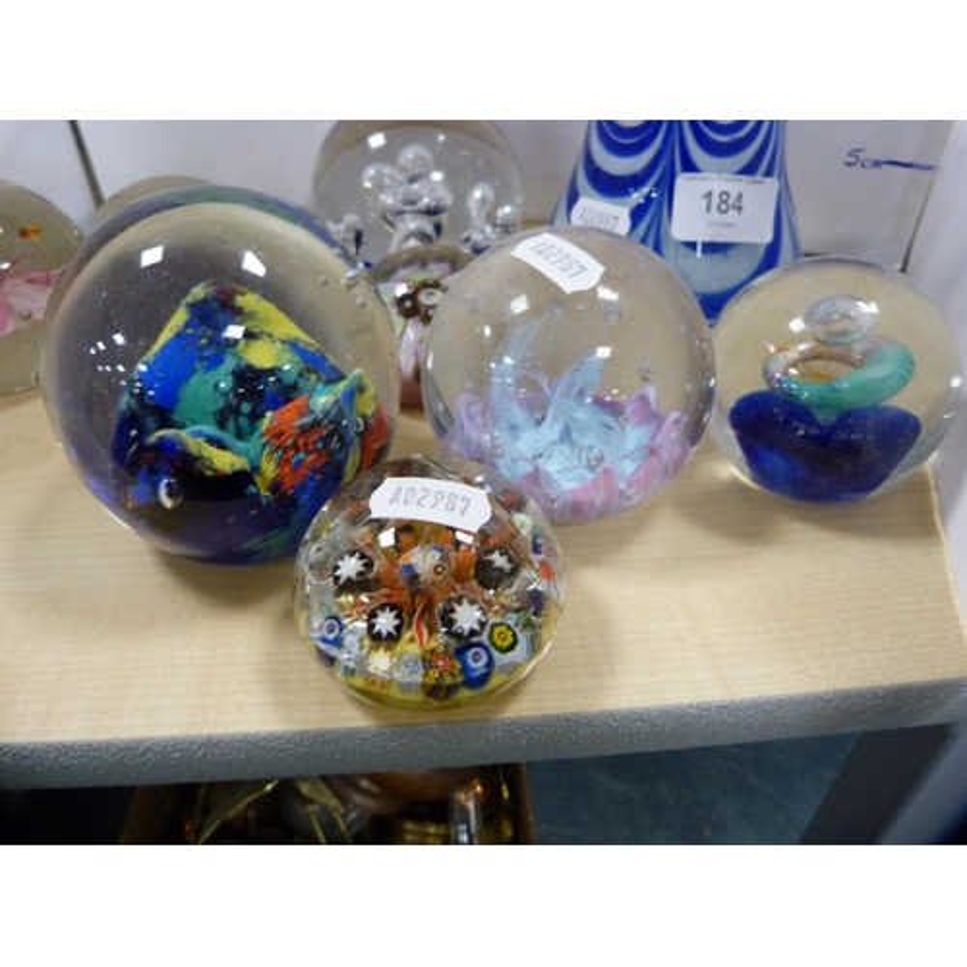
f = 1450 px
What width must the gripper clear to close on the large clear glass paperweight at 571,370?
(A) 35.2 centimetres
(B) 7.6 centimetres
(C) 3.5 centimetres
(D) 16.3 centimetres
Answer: B
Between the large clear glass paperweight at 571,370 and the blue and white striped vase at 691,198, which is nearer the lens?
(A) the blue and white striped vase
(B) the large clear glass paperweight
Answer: B
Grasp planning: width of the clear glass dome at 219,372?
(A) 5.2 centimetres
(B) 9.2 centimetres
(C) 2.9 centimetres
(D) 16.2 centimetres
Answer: B
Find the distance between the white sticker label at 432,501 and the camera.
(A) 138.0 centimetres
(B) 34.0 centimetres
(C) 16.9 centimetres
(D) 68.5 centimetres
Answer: B
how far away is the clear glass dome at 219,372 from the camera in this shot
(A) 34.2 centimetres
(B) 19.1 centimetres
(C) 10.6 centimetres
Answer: A
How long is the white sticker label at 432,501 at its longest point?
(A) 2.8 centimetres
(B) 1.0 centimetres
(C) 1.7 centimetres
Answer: A
